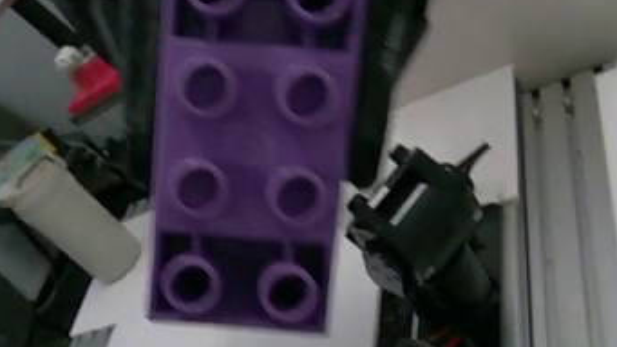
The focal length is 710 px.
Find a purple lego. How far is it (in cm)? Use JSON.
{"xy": [263, 17], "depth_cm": 11.4}
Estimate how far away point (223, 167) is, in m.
0.113
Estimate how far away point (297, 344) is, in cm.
67.0
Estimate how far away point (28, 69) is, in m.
2.700
